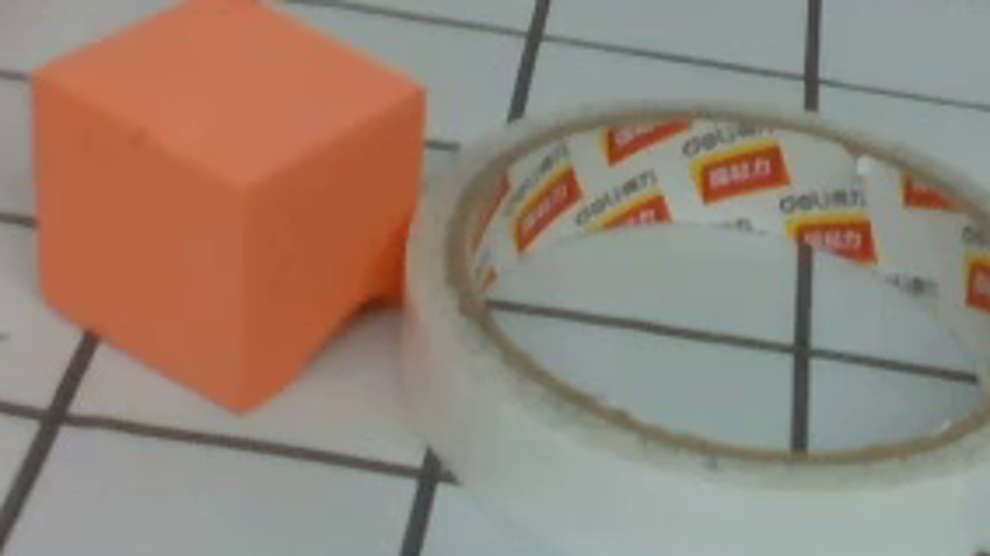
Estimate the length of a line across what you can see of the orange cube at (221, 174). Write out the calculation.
Real span ≈ 4.8 cm
Edge pixels: (130, 350), (300, 25)
Span in the image = sqrt((300 - 130)^2 + (350 - 25)^2) = 367 px
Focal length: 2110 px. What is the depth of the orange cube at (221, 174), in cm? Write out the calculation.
Distance from the camera = focal length * real span / span in the image = 2110 * 4.8 / 367 = 27.6 cm
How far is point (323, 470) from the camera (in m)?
0.27
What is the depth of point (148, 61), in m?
0.27
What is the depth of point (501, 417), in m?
0.26
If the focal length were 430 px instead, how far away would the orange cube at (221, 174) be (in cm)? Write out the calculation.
Distance from the camera = focal length * real span / span in the image = 430 * 4.8 / 367 = 5.6 cm
